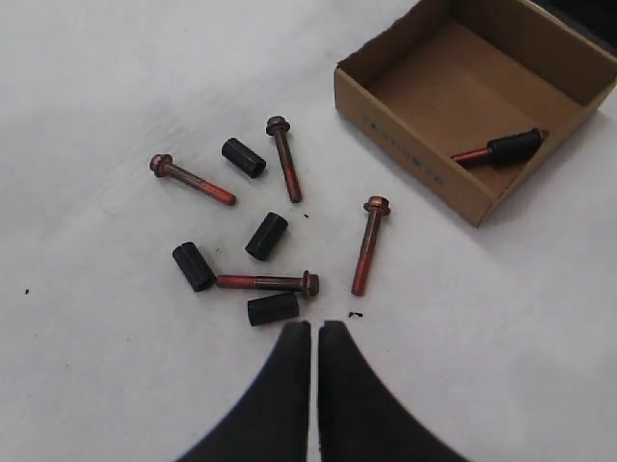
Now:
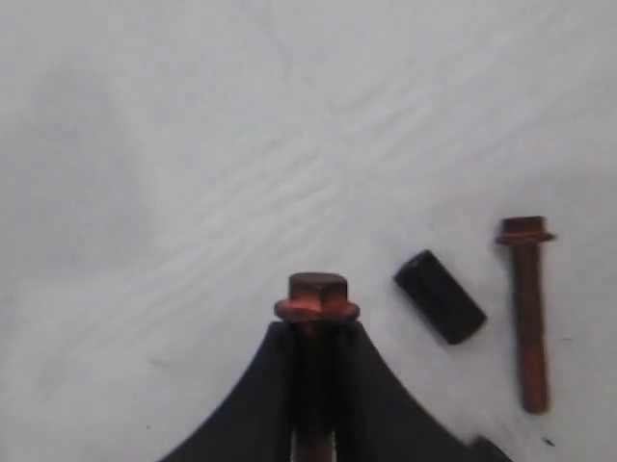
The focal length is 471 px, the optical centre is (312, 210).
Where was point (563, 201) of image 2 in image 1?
[295, 112]
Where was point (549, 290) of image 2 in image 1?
[295, 149]
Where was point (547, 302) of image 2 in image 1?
[295, 155]
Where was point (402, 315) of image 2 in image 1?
[230, 173]
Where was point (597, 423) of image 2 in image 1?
[327, 204]
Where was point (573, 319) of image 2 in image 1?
[308, 160]
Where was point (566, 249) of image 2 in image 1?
[300, 131]
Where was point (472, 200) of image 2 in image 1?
[256, 118]
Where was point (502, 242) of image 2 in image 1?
[268, 129]
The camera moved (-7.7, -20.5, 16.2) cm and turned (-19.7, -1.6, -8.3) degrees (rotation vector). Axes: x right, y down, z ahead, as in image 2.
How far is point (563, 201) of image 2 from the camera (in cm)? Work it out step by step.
In image 1: (295, 112)
Lens distortion: small
With the camera's turn undone = (295, 112) rotated by (19.7, 1.6, 8.3) degrees = (336, -78)
Parallax in y = -78 − 201 = -279 px
Pixels from centre = -78 − 210 = -288 px
Depth = (focal length × move down − pixels from centre × move ahead) ÷ parallax = (471 × (-20.5) − (-288) × 16.2) ÷ (-279) = (-9655.5 − (-4665.6)) ÷ (-279) = -4989.9 ÷ (-279) = 17.9 cm
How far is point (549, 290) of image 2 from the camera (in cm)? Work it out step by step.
In image 1: (295, 149)
Lens distortion: small
With the camera's turn undone = (295, 149) rotated by (19.7, 1.6, 8.3) degrees = (330, -31)
Parallax in y = -31 − 290 = -321 px
Pixels from centre = -31 − 210 = -241 px
Depth = (focal length × move down − pixels from centre × move ahead) ÷ parallax = (471 × (-20.5) − (-241) × 16.2) ÷ (-321) = (-9655.5 − (-3904.2)) ÷ (-321) = -5751.3 ÷ (-321) = 17.9 cm
